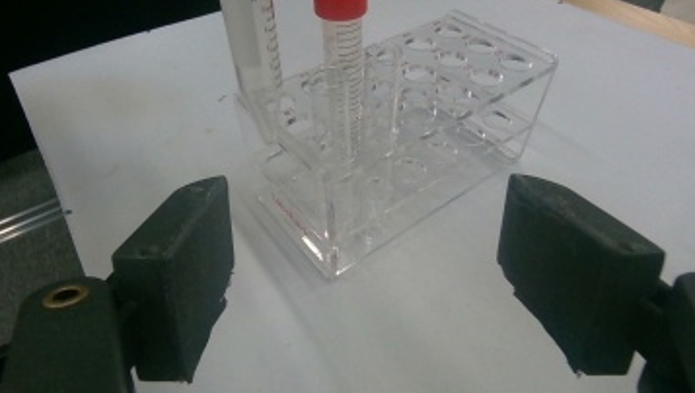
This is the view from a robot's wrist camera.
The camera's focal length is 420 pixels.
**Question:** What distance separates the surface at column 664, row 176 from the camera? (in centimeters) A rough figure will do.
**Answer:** 27 cm from the camera.

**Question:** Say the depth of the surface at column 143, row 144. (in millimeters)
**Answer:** 297 mm.

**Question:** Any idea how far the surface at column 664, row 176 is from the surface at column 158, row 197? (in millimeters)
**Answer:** Close to 319 mm.

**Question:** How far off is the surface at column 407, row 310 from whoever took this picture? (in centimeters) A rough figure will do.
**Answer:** Looks like 21 cm.

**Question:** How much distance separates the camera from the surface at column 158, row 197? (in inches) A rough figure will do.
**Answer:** That's 10 in.

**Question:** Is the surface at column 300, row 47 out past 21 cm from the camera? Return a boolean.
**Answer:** true

